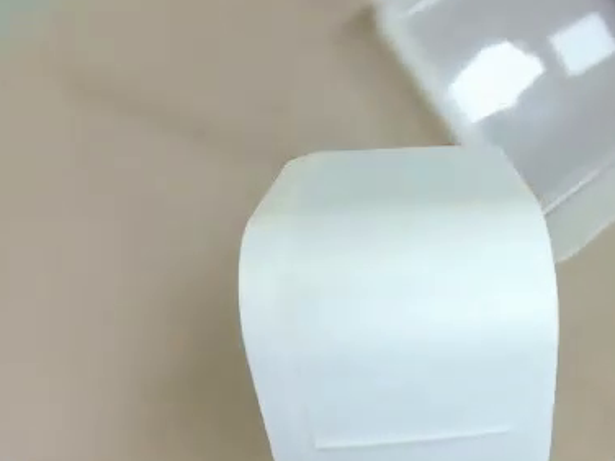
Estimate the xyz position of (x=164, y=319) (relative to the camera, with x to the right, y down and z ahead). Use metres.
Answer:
(-0.109, 0.065, 0.436)

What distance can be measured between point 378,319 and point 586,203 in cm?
35.9

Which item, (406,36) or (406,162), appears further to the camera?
(406,36)

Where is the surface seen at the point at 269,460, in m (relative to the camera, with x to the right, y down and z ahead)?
(-0.033, 0.180, 0.444)

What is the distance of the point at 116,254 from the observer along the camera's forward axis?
434 mm

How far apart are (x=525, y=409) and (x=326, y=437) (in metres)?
0.034

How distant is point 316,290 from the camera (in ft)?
0.290

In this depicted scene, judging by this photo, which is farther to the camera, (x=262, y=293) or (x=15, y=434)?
(x=15, y=434)

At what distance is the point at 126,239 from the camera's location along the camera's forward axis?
43.3 cm

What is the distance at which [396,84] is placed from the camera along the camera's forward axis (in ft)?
1.390

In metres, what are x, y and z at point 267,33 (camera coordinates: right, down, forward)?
(-0.032, -0.145, 0.422)

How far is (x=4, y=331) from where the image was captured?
1.443 feet

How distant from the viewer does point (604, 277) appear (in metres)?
0.431

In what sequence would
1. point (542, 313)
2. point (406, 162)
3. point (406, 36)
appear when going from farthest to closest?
point (406, 36) → point (406, 162) → point (542, 313)

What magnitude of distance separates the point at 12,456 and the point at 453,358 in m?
0.489

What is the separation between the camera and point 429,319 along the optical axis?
0.087m

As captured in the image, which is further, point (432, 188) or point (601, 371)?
point (601, 371)

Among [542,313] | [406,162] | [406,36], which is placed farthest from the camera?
[406,36]

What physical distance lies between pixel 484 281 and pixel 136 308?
0.386m

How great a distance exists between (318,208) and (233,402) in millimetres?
373

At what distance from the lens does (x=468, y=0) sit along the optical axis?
418 millimetres

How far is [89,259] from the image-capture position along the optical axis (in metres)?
0.434
